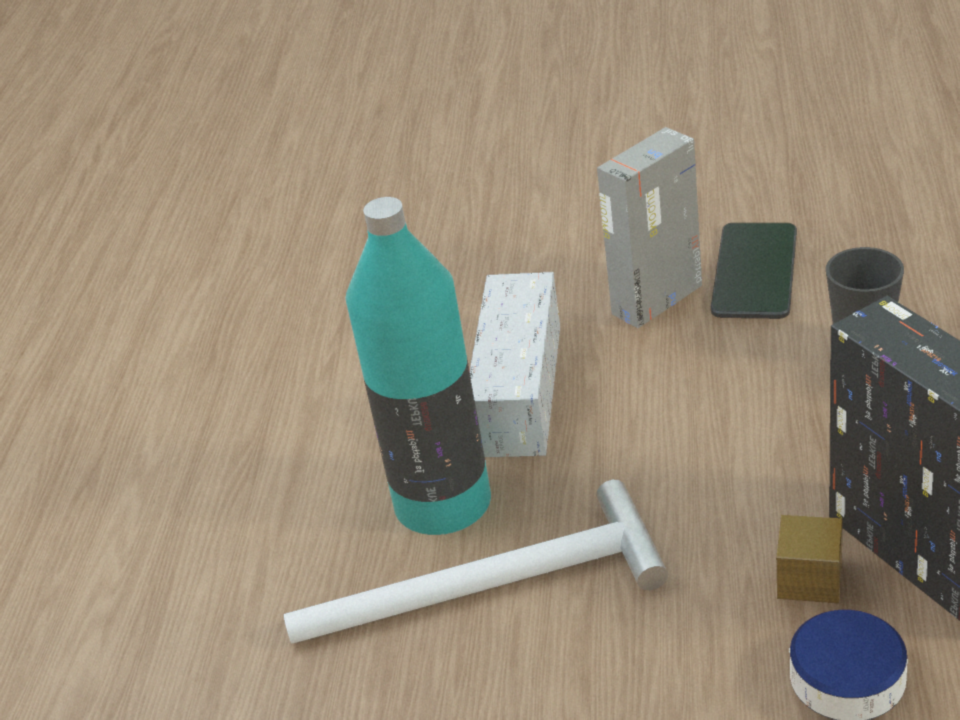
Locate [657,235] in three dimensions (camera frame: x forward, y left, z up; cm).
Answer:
(149.7, -17.2, 12.1)

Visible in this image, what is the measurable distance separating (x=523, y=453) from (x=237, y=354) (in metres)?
0.356

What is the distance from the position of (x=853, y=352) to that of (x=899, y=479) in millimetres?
107

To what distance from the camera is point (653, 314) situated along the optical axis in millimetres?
1545

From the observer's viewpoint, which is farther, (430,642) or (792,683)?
(430,642)

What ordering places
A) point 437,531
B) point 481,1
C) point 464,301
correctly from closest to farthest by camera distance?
point 437,531 < point 464,301 < point 481,1

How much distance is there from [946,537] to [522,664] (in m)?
0.340

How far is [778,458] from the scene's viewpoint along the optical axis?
4.477 ft

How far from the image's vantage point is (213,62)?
2.138 meters

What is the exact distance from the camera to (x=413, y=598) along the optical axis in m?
1.264

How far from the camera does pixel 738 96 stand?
1872mm

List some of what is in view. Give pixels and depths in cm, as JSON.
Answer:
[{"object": "can", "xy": [848, 665], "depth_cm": 113.1}, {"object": "hammer", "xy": [497, 571], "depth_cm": 127.2}]

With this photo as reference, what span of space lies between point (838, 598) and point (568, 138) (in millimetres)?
795

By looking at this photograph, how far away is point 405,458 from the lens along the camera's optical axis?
1.295 m

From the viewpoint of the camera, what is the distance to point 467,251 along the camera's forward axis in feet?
5.534

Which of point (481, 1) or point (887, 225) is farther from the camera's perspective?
point (481, 1)

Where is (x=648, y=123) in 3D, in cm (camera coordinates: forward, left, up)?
(185.1, -20.2, 28.3)

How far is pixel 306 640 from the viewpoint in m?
1.269
